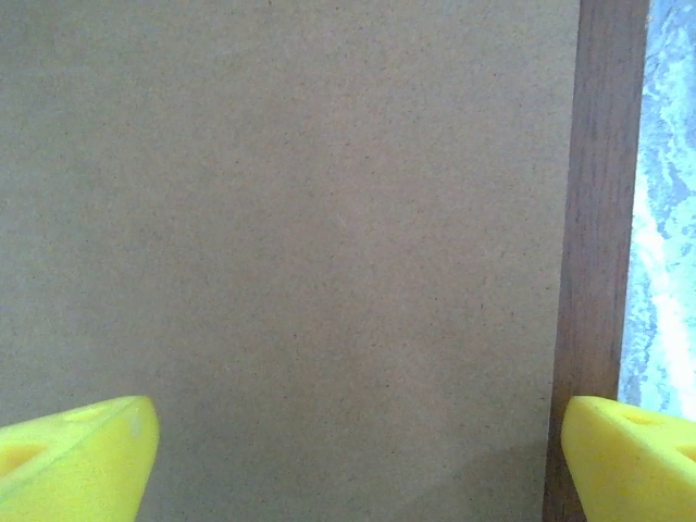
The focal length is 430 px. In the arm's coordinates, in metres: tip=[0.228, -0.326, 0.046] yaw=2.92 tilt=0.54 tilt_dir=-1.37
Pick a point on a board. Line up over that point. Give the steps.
Board: pixel (294, 218)
Spot straight below the gripper: (375, 401)
Error right in the picture ≈ -0.021 m
Error up in the picture ≈ 0.048 m
Picture right, in the arm's axes = (cos(yaw), sin(yaw)) = (cos(2.92), sin(2.92)) = (-0.976, 0.220)
Picture up, in the arm's axes = (-sin(yaw), cos(yaw)) = (-0.220, -0.976)
Move = error right × picture right + error up × picture up = -0.021 × (-0.976, 0.220) + 0.048 × (-0.220, -0.976) = (0.010, -0.051) m
New position = tip + move = (0.228, -0.326) + (0.010, -0.051) = (0.238, -0.377) m
Distance to move = √(0.010² + (-0.051)²) = 0.052 m
Lined up before moving (within 0.02 m)? 0.052 ≥ 0.02, so no
